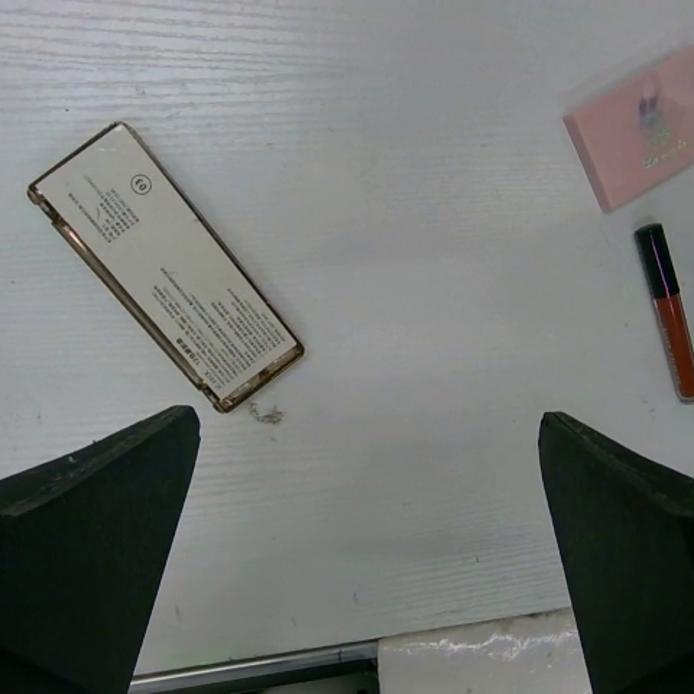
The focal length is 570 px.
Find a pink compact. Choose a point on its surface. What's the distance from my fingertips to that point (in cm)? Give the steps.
Where the fingertips would meet: pixel (365, 420), depth ≈ 14.9 cm
Pink compact: pixel (644, 130), depth ≈ 27.9 cm
Ahead = object depth - fingertip depth = 27.9 - 14.9 = 13.0 cm
Right of the fingertips ≈ 13.4 cm
Down from the fingertips ≈ -12.9 cm
Total distance = √(ahead² + right² + down²) = √(13.0² + 13.4² + (-12.9)²) = 22.7 cm
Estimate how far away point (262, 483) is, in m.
0.29
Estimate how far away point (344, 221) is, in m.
0.27
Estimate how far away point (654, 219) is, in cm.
29.8
